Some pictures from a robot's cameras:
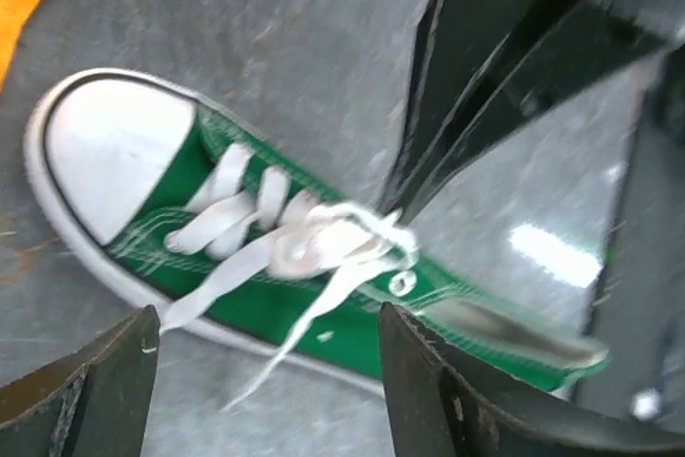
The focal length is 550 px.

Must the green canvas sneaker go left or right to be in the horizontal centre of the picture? right
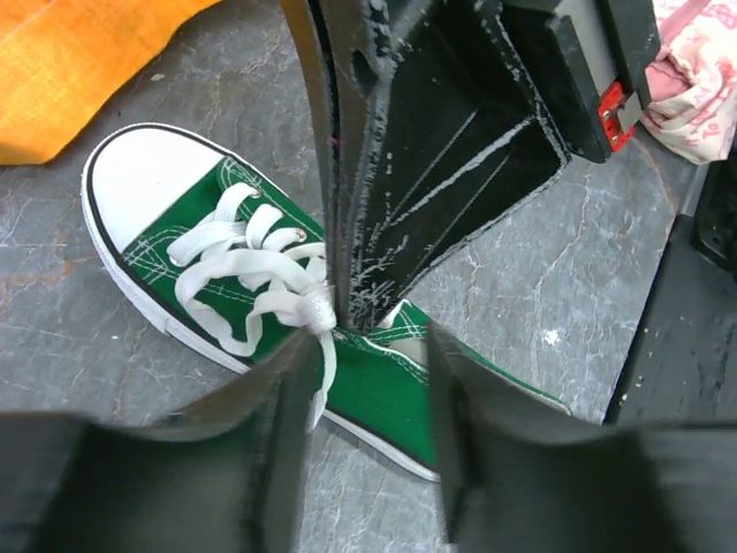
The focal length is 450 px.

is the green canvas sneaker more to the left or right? left
